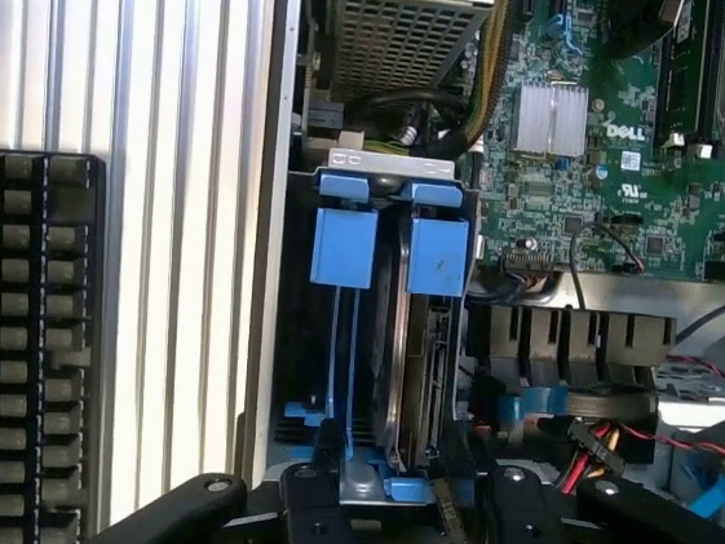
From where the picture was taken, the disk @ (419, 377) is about 0.187 m away.
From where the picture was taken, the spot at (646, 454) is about 0.249 m away.
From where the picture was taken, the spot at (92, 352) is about 0.305 m away.
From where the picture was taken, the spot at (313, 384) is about 0.215 m away.
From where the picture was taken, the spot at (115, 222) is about 0.321 m away.
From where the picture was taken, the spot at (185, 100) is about 0.324 m away.
